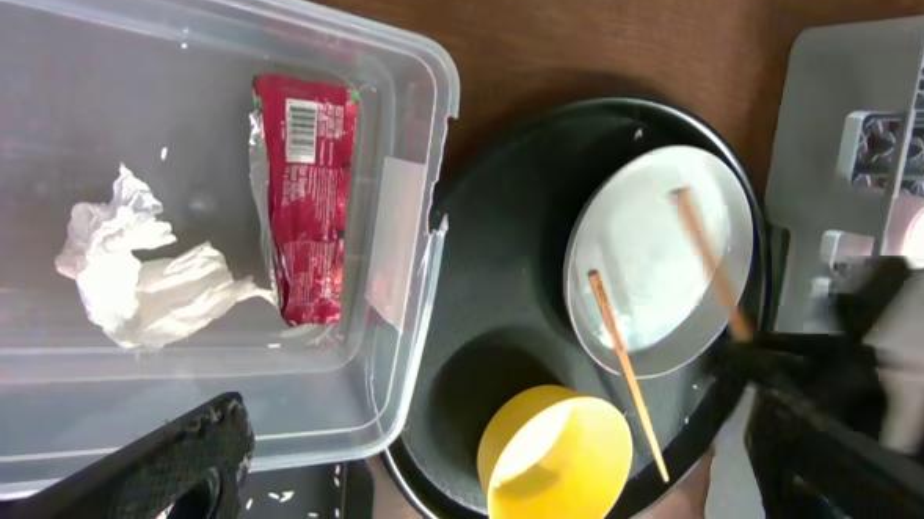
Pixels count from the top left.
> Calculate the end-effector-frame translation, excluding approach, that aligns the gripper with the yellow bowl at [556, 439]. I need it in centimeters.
4.3 to the right / 25.2 down
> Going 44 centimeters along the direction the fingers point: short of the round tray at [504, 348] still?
No
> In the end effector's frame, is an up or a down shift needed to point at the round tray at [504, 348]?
down
